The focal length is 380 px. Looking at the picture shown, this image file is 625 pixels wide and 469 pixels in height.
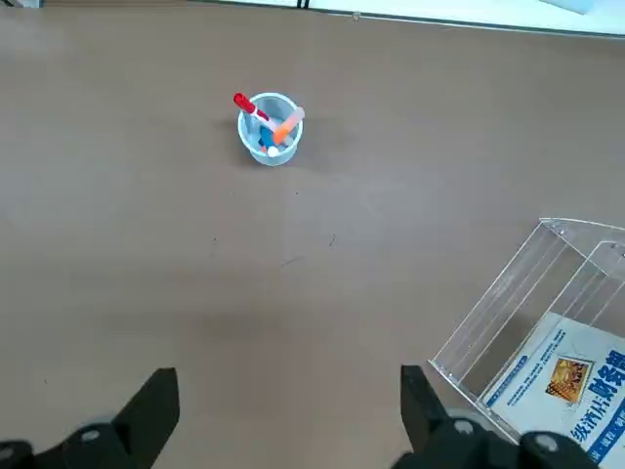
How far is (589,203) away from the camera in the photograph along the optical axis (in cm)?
64.7

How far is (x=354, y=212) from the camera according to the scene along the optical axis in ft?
2.071

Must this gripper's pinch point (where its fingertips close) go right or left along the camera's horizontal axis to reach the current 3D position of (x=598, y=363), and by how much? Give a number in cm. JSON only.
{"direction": "right", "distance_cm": 35.5}

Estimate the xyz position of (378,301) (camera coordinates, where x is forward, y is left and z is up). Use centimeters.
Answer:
(63.5, -10.8, -10.9)

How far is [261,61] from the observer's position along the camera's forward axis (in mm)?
622

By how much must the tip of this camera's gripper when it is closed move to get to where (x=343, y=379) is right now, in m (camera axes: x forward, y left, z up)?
(0.479, -0.058, -0.186)

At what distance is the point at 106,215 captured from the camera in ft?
2.015

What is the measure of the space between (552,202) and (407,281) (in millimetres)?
285

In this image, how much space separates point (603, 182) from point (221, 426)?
0.772m

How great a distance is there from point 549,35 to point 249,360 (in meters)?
0.748

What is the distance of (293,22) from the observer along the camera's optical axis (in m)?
0.623

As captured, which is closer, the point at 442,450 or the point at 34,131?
the point at 442,450

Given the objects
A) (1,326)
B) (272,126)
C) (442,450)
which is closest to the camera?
(442,450)

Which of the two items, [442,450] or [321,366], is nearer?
[442,450]

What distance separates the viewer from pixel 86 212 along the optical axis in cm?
61.3

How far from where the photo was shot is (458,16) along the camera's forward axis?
2.073 ft

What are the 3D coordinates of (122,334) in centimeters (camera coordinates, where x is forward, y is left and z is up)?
(61.7, 31.4, -16.2)

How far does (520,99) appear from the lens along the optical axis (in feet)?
2.101

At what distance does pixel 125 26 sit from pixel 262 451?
73.8 centimetres

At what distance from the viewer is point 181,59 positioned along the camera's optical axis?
24.27 inches

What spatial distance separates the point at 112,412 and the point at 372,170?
23.12 inches

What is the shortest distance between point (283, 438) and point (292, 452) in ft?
0.097

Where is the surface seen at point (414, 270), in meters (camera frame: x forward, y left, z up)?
(0.636, -0.169, -0.057)

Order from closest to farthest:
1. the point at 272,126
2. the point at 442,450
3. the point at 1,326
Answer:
the point at 442,450 → the point at 272,126 → the point at 1,326

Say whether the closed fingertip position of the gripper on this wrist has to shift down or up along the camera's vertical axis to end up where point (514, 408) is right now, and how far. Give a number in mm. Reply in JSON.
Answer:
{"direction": "down", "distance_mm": 179}

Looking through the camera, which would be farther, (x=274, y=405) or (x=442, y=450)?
(x=274, y=405)

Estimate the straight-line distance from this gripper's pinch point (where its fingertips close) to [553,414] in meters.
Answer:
0.463
